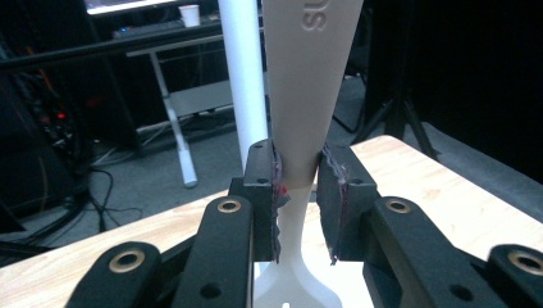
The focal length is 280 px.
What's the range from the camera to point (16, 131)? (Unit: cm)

109.2 cm

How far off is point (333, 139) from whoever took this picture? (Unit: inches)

69.8 in

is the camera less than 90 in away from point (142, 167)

yes

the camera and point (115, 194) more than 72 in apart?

no

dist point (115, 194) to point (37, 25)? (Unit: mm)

876 mm

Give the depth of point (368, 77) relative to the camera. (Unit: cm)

145.9 cm

